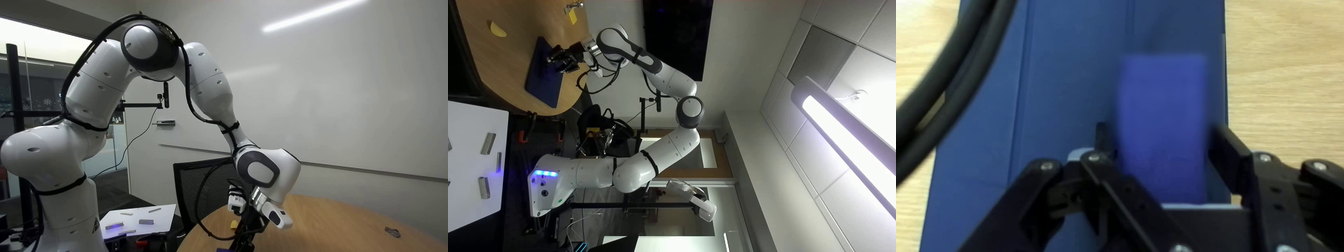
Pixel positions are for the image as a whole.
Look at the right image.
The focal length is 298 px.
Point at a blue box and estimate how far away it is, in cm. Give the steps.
Pixel: (1163, 130)
Opposite edges: (1117, 128), (1206, 128)
Span in the image = 1206 - 1117 = 89 px
Real span ≈ 4.7 cm
Depth = focal length × real span / span in the image = 298 × 4.7 / 89 = 15.7 cm
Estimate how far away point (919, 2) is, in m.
0.239
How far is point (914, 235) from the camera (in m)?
0.204
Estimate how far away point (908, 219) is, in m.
0.206
